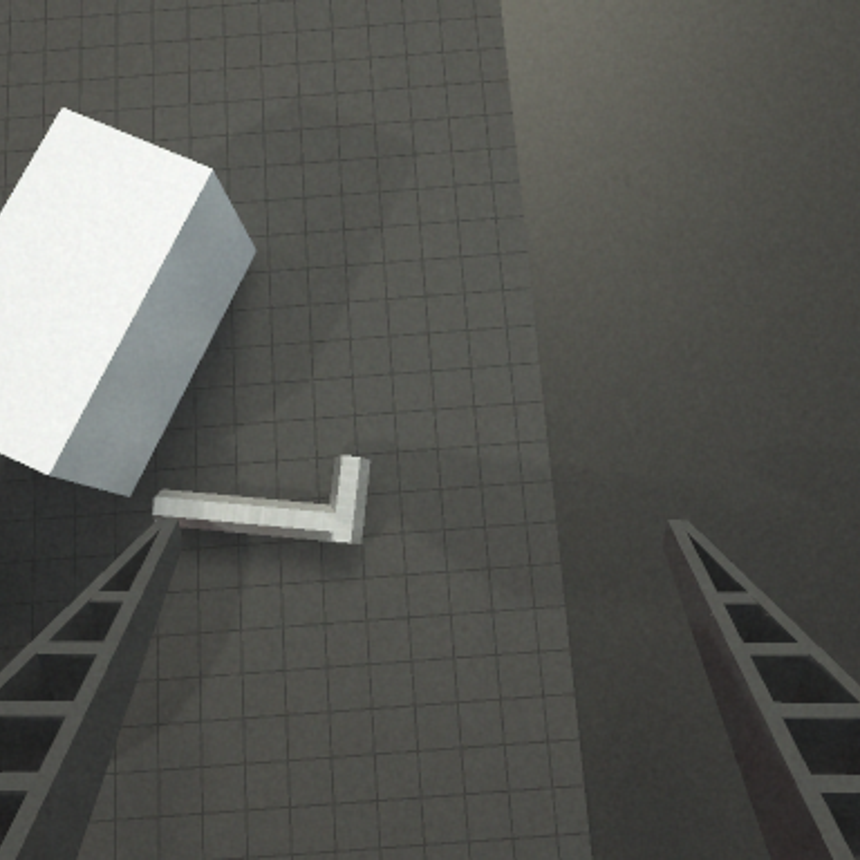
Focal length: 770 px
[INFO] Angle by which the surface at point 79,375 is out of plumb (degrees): 90 deg
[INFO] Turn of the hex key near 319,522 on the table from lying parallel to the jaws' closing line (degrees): 5 deg
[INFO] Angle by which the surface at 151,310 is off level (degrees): 89 deg
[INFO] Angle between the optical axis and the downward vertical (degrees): 11 deg
